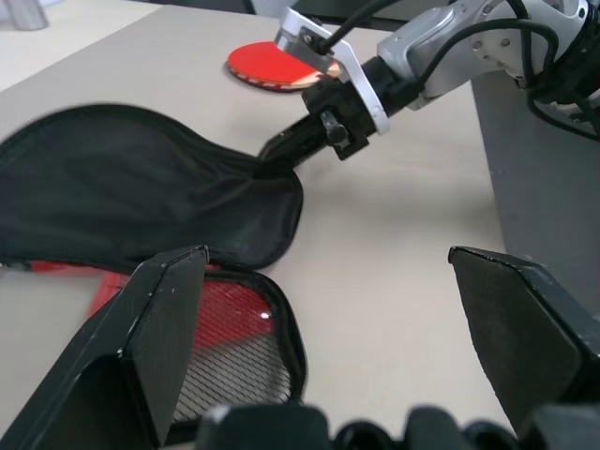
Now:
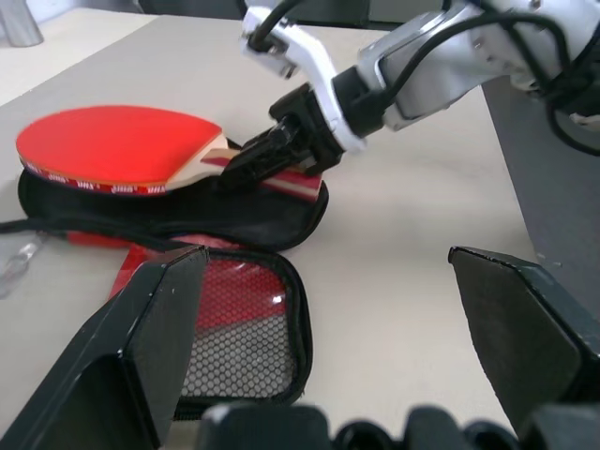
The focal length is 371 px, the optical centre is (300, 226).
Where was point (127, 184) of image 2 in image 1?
moved
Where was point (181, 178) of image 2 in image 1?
moved
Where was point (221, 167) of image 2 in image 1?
moved
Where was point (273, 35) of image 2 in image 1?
moved
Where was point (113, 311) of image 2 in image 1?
on the gripper
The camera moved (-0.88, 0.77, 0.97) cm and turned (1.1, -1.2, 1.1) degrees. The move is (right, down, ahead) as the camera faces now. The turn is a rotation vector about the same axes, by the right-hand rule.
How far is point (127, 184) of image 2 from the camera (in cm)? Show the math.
Match in image 1: it moved, so can't triangulate
Estimated depth ≈ 26.2 cm
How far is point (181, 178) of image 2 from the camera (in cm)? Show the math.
Match in image 1: it moved, so can't triangulate
Estimated depth ≈ 27.6 cm
